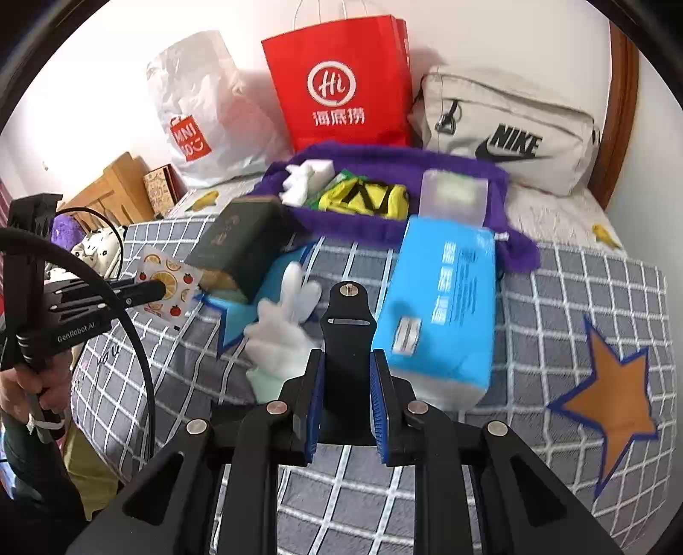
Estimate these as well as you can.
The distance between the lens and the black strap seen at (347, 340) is 11.6 cm.
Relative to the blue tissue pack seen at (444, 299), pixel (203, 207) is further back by 25.9 cm.
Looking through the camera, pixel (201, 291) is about 30.5 cm away.
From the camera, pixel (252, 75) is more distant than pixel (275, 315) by 21.9 cm.
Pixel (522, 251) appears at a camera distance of 24.4 cm.
